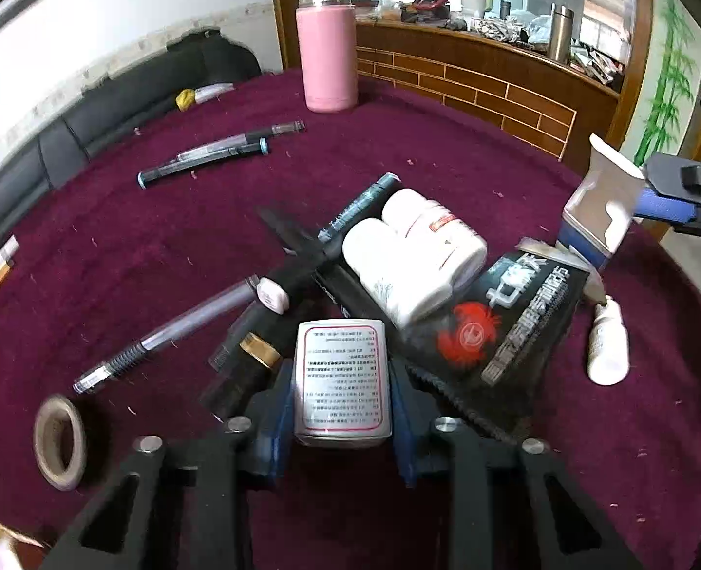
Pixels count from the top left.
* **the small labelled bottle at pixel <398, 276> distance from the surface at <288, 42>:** 59.9 inches
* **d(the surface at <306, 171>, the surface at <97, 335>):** 8.2 inches
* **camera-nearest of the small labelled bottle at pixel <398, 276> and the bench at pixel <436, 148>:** the small labelled bottle
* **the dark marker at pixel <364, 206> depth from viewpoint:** 6.8 inches
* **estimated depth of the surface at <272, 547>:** 3.4 inches
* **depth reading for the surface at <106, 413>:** 4.6 inches
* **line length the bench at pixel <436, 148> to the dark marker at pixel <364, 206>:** 5.8 inches
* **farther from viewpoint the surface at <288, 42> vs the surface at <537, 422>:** the surface at <288, 42>
